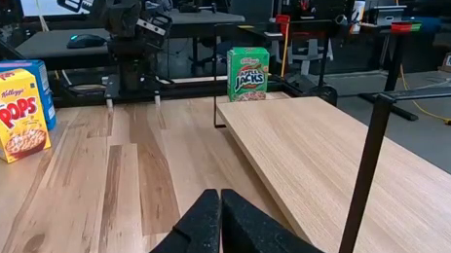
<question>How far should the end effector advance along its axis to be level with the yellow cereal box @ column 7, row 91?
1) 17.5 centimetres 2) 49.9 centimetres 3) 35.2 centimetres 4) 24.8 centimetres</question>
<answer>3) 35.2 centimetres</answer>
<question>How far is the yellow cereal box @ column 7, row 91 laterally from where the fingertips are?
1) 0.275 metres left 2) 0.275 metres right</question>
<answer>1) 0.275 metres left</answer>
